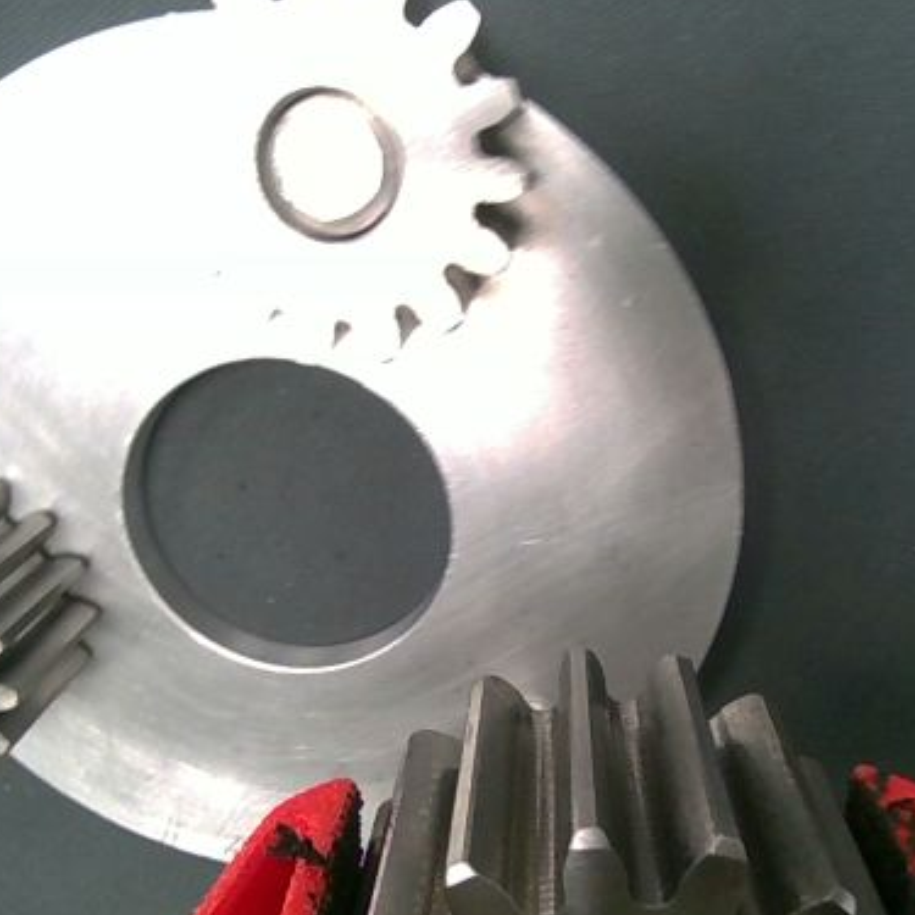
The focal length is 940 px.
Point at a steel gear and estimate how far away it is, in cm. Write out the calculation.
Position in the image: (372, 106)
Endpoints: (256, 175), (481, 132)
Span in the image = √((481 - 256)² + (175 - 132)²) = 229 px
Physical span ≈ 2.5 cm
Distance from the camera = focal length · physical span / span in the image = 940 · 2.5 / 229 = 10.3 cm
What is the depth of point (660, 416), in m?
0.137
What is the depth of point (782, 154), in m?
0.129
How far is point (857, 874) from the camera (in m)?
0.082
